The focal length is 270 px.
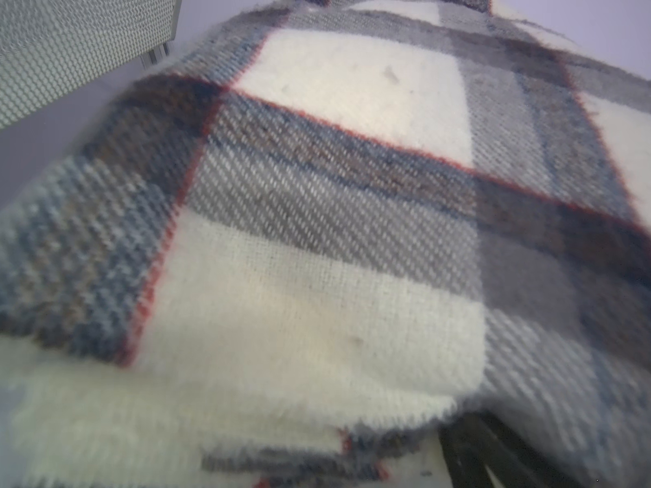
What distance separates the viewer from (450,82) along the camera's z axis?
9.2cm

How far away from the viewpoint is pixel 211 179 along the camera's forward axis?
0.060 meters

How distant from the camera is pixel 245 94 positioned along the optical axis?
6.8cm

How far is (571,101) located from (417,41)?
5.6cm

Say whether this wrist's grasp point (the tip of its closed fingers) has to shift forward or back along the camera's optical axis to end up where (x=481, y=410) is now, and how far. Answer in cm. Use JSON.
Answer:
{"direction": "back", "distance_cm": 2.4}

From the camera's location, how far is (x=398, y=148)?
0.244 ft

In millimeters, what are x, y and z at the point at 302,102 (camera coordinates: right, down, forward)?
(-6, -35, 72)

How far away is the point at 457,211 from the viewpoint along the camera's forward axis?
2.91 inches

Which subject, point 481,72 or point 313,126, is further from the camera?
point 481,72

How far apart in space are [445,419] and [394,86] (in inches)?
3.38

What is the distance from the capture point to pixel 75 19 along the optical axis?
129 millimetres

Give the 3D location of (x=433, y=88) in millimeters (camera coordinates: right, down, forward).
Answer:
(34, -46, 88)

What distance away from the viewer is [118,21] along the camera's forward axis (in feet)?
0.495

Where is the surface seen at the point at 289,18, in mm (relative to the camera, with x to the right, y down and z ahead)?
(-13, -74, 94)

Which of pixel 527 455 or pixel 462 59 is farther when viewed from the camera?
pixel 462 59

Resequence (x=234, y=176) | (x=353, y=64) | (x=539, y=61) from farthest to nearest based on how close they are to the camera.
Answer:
(x=539, y=61) → (x=353, y=64) → (x=234, y=176)

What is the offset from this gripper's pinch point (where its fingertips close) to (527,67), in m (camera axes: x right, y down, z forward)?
(0.083, -0.112, 0.013)

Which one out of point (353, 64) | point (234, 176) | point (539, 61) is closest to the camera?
point (234, 176)

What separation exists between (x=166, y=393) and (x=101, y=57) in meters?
0.191

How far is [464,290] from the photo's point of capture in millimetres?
71

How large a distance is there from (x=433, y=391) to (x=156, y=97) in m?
0.095

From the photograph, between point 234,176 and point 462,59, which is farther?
point 462,59

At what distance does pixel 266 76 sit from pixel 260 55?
1.0 cm

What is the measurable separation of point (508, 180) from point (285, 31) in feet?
0.263

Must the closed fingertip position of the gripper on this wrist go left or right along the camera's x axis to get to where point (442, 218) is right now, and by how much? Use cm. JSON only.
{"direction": "right", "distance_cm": 3.7}

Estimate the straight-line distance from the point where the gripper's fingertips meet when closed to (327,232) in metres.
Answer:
0.060

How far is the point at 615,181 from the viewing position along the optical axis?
8.4 centimetres
